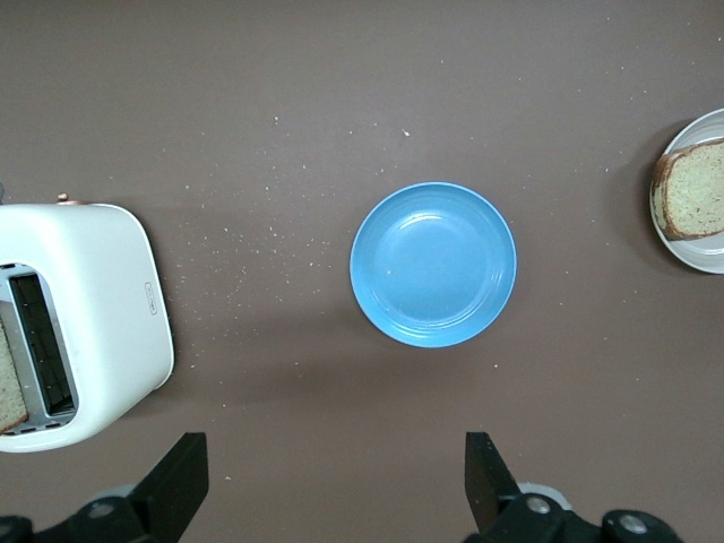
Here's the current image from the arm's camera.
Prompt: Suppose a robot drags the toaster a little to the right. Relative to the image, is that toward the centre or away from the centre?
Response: Toward the centre.

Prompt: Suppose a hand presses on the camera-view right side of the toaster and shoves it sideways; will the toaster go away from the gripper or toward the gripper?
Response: Away from the gripper.

